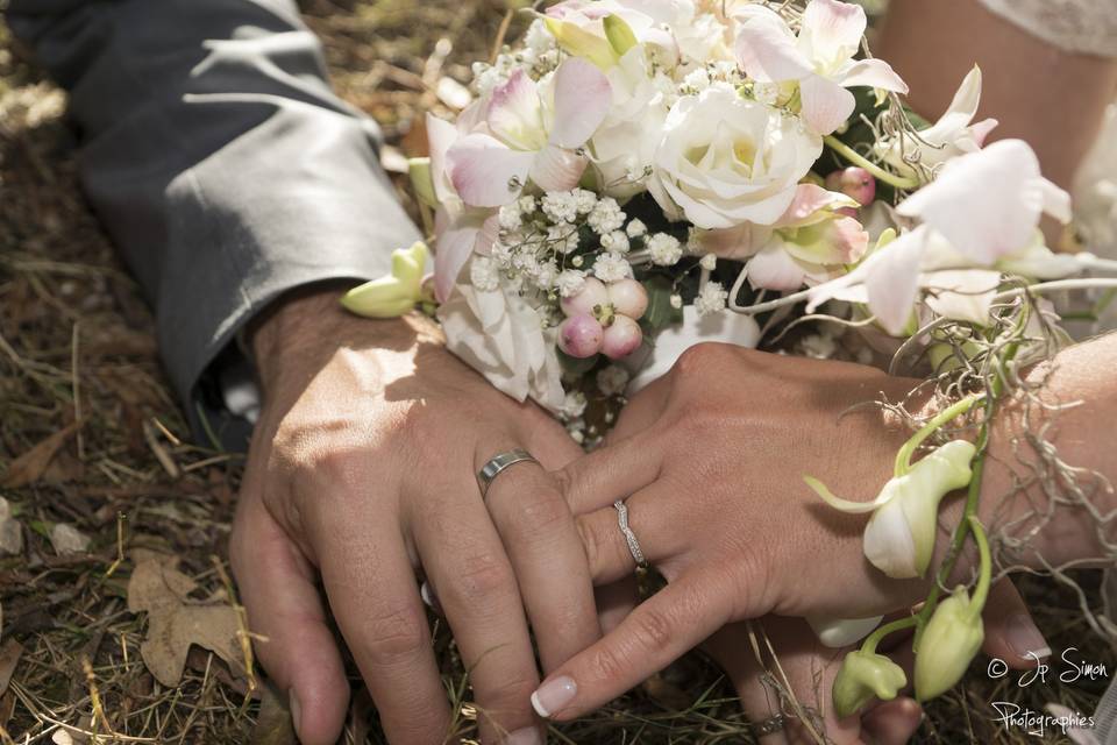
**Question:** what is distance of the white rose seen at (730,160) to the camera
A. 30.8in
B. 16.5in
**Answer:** B

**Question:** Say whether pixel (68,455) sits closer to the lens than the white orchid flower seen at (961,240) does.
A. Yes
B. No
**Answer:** B

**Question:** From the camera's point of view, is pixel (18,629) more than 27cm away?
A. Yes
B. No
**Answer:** A

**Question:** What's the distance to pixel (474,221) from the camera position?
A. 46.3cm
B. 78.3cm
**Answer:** A

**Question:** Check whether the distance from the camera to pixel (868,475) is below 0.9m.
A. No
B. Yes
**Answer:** B

